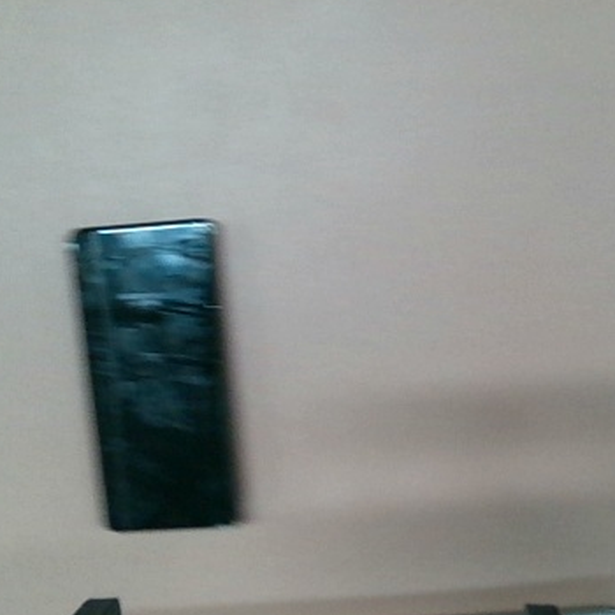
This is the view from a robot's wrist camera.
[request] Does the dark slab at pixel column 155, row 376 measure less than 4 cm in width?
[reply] No.
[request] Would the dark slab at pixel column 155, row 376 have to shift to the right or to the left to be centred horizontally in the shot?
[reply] Right.
